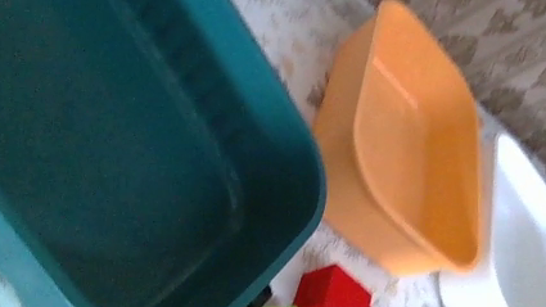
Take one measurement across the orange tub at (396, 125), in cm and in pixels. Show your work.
Real span ≈ 24.9 cm
Edge pixels: (393, 0), (399, 274)
Apparent span = √((399 − 393)² + (274 − 0)²) = 274 px
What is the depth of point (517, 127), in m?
0.82
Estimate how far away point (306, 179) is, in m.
0.28
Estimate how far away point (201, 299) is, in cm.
23.3
